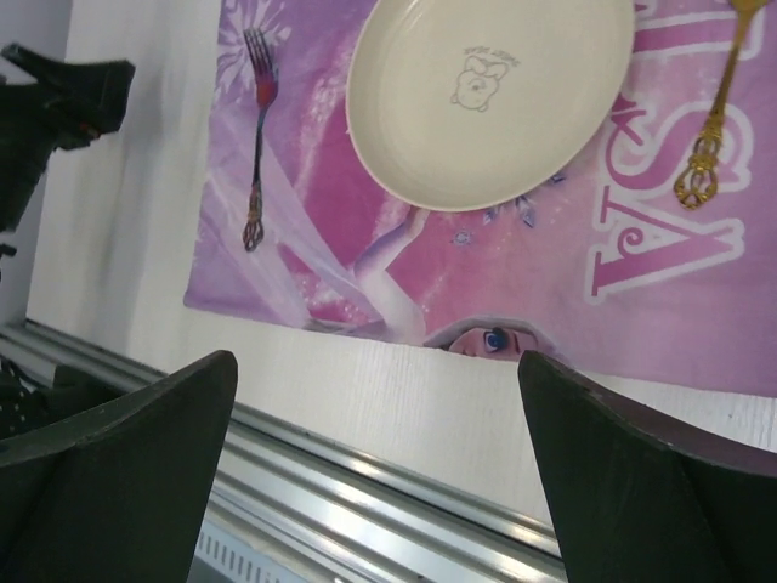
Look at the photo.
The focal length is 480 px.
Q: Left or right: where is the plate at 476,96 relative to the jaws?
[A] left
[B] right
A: [B] right
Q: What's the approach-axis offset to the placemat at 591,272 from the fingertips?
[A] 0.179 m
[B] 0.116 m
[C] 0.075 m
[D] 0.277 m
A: [B] 0.116 m
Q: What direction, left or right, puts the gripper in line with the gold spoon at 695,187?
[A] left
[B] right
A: [B] right
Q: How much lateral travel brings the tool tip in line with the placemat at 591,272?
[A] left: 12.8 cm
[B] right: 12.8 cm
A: [B] right: 12.8 cm
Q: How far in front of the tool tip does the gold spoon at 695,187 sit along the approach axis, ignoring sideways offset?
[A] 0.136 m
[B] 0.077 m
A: [A] 0.136 m
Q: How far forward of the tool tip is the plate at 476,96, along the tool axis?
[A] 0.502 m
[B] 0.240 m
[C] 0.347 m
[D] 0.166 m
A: [B] 0.240 m
